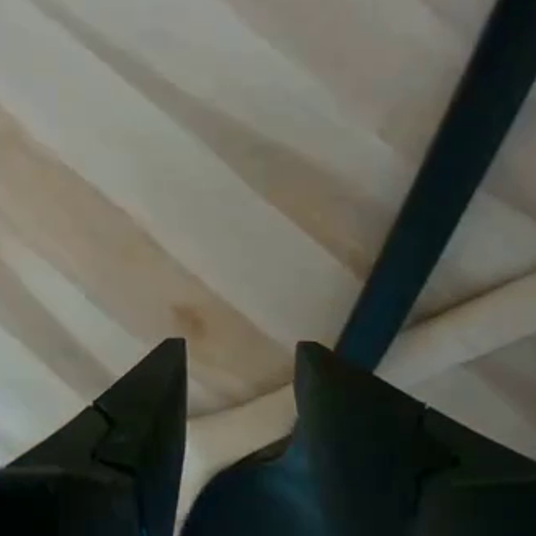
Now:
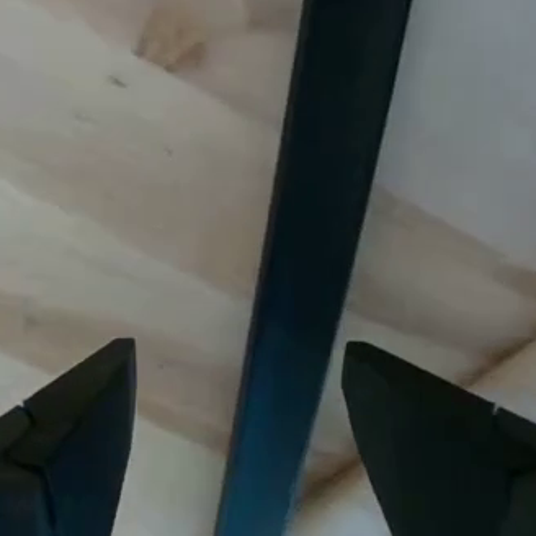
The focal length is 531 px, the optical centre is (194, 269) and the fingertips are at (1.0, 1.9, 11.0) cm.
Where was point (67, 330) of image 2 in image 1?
[279, 160]
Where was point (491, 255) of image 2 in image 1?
out of view
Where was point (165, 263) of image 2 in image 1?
[358, 122]
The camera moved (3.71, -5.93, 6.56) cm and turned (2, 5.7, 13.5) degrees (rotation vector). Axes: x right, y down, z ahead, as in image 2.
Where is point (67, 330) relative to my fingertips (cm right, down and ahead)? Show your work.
Same point in image 1: (279, 160)
Lens distortion: small
Without the rotation = (279, 160) rotated by (-2, -5.7, -13.5) degrees = (200, 169)
Shift in y = 169 - 330 = -161 px
Pixels from centre = 169 - 269 = -100 px
Depth = (focal length × move down - pixels from centre × move ahead) / shift = (531 × (-5.93) - (-100) × 6.56) / (-161) = (-3148.83 - (-656)) / (-161) = -2492.83 / (-161) = 15.5 cm
Right of the camera = (x - centre x) × depth / focal length = (67 - 194) × 15.5 / 531 = -3.7 cm
Down from the camera = (y - centre y) × depth / focal length = (330 - 269) × 15.5 / 531 = 1.8 cm
Offset = (right, down, depth) - fingertips = (-3.7, 1.8, 15.5) - (1.0, 1.9, 11.0) = (-4.7, -0.1, 4.5) cm
Between the fingers? no
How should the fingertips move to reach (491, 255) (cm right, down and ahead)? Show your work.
Same point in image 1: out of view, so can't triangulate
Depth ≈ 14.2 cm
Right of the camera = (x - centre x) × depth / focal length = (491 - 194) × 14.2 / 531 = 7.9 cm
Down from the camera = (y - centre y) × depth / focal length = (255 - 269) × 14.2 / 531 = -0.4 cm
Offset = (right, down, depth) - fingertips = (7.9, -0.4, 14.2) - (1.0, 1.9, 11.0) = (6.9, -2.3, 3.2) cm
Between the fingers? no
